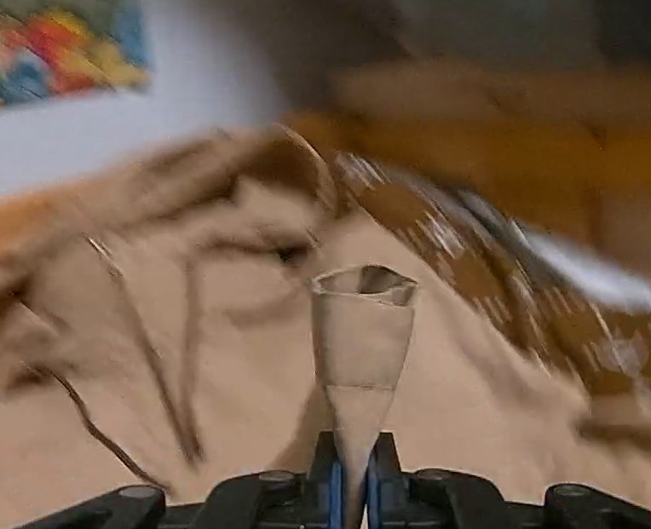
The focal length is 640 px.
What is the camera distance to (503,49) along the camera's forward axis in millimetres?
550

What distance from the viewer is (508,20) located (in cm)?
51.3

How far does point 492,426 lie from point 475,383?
3.7 centimetres

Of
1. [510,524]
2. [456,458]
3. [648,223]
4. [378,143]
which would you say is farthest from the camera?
[378,143]

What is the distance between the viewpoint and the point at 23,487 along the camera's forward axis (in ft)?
1.203

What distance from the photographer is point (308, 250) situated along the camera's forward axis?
1.705ft

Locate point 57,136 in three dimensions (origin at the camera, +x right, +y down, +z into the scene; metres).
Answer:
(-0.284, -0.137, 0.619)

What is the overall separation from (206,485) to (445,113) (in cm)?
47.6

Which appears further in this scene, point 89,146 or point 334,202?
point 89,146

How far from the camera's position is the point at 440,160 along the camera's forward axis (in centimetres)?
67.7

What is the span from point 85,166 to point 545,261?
0.476 metres

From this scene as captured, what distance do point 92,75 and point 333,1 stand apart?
35.2 cm

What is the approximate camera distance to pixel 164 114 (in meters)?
0.694

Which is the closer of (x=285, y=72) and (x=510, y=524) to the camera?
(x=510, y=524)

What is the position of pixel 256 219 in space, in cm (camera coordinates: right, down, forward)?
(-5.7, -3.7, 51.3)

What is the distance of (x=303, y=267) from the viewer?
1.679 feet

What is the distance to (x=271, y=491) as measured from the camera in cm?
10.0

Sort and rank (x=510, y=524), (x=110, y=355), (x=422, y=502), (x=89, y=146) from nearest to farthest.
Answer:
1. (x=510, y=524)
2. (x=422, y=502)
3. (x=110, y=355)
4. (x=89, y=146)

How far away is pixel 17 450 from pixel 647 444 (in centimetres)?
41.5

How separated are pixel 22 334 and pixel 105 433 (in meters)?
0.122

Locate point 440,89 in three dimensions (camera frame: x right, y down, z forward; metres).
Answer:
(0.126, -0.195, 0.673)

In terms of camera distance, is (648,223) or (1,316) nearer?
(1,316)

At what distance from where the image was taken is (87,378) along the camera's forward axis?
0.445m
